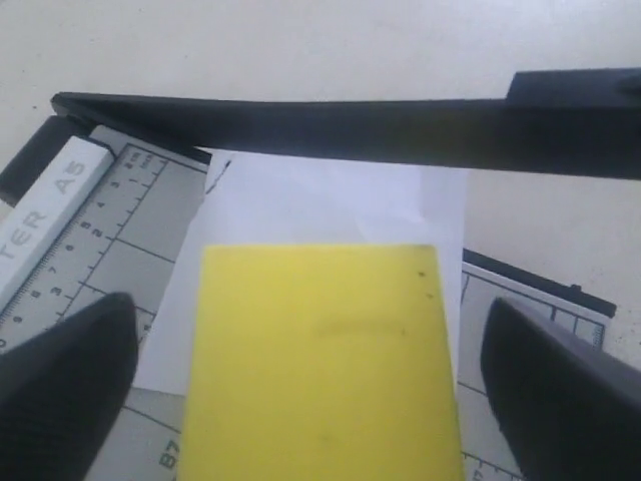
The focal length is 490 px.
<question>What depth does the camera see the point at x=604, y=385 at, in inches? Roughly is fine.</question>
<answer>3 in.</answer>
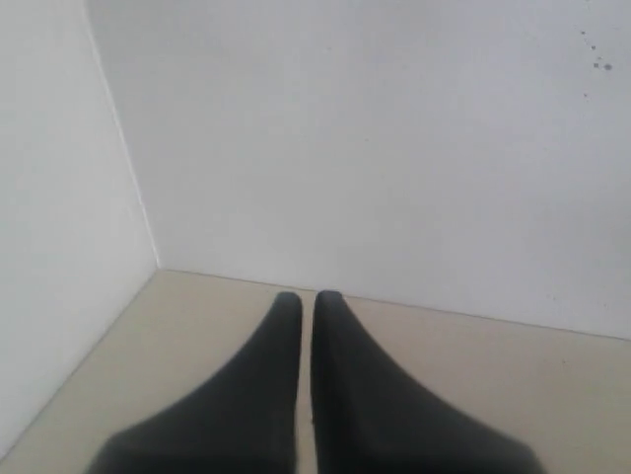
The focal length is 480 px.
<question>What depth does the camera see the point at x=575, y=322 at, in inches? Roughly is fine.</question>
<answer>23 in.</answer>
